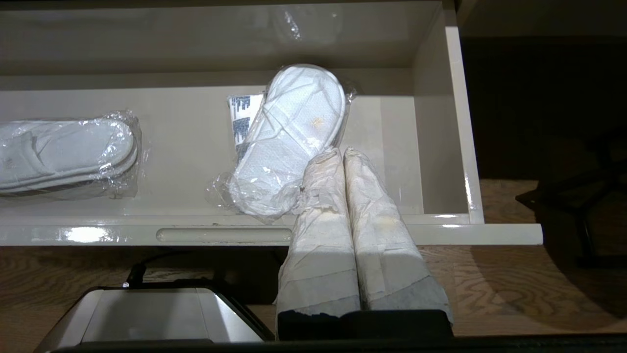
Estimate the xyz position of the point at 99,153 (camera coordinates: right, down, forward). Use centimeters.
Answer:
(-34.0, -3.6, 49.1)

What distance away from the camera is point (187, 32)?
454 millimetres

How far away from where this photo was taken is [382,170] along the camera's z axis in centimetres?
50.2

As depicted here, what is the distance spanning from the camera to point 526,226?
0.938 feet

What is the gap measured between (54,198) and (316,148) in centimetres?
43.5

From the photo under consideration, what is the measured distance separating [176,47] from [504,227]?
0.503 meters

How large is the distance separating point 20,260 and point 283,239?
3.172ft

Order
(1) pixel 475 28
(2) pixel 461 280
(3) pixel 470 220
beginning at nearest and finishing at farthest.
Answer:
(3) pixel 470 220
(1) pixel 475 28
(2) pixel 461 280

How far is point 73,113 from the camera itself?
1.779 ft

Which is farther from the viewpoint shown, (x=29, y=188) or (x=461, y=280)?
(x=461, y=280)

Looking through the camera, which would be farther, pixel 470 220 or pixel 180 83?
pixel 180 83

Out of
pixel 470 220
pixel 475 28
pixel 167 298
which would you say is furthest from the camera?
pixel 167 298

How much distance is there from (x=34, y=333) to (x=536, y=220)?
4.469 ft

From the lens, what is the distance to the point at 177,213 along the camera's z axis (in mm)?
495

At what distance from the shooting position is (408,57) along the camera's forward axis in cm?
51.5

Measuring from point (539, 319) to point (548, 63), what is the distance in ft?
2.491

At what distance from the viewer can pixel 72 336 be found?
0.571m

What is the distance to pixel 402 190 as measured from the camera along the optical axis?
494 mm

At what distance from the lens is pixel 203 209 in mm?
493

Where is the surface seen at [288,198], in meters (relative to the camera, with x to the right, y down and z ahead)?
(-0.033, 0.026, 0.385)

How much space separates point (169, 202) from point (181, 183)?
0.035m

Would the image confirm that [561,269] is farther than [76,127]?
Yes

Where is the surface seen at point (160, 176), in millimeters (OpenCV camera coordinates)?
(-253, 0, 514)
